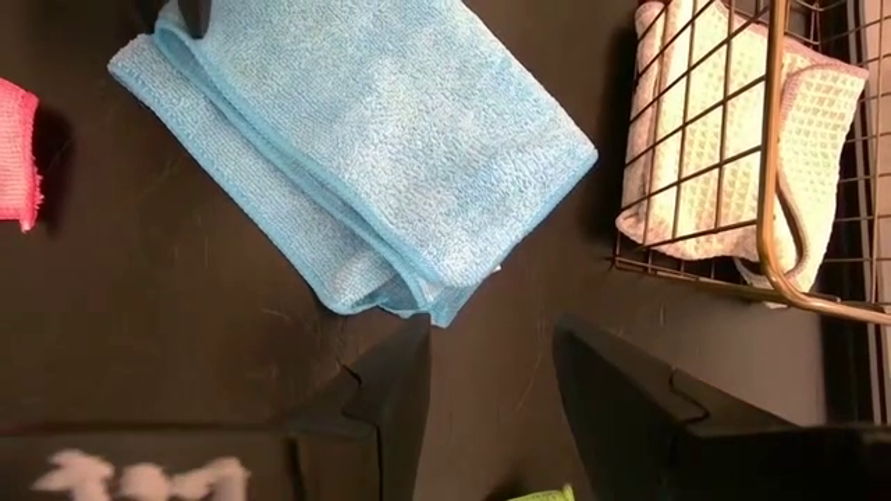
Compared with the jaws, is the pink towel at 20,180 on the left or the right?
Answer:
In this image, the pink towel at 20,180 sits on the gripper's left.
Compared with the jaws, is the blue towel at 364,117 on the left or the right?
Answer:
In this image, the blue towel at 364,117 sits on the gripper's left.
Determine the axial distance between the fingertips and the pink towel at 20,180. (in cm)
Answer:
To be level with the pink towel at 20,180, the gripper must still advance 8.6 centimeters.
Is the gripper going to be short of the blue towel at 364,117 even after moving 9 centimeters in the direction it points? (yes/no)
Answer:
yes
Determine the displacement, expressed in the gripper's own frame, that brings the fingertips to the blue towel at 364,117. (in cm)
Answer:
Measured from the fingertips in the tool frame, the blue towel at 364,117 lies 5.2 centimeters left, 4.0 centimeters up and 13.6 centimeters forward.
